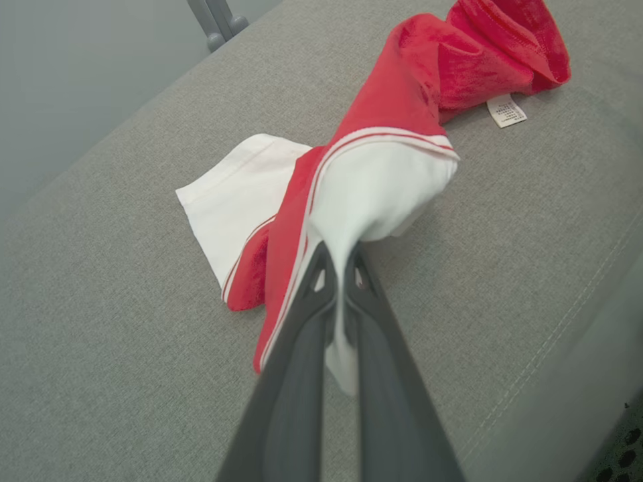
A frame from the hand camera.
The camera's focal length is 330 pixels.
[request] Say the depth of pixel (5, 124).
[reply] Roughly 0.521 m.
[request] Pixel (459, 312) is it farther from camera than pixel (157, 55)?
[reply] No.
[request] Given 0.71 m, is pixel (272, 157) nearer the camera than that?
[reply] Yes.
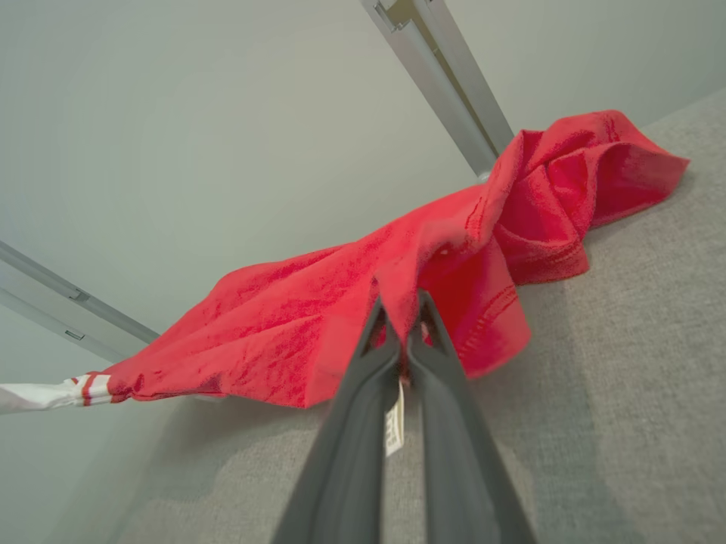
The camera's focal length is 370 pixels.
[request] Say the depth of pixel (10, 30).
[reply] Roughly 0.545 m.
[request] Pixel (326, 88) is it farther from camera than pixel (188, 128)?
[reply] No.
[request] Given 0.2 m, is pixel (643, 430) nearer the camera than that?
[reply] Yes.
